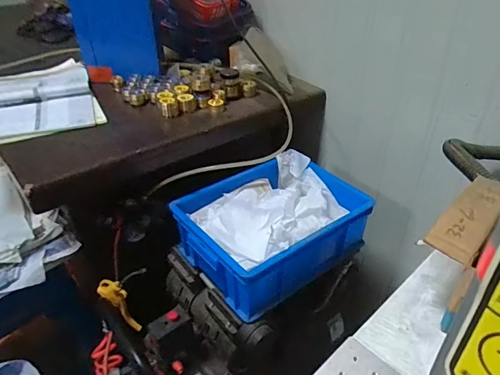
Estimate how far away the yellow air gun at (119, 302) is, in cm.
83.6
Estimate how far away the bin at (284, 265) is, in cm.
80.9
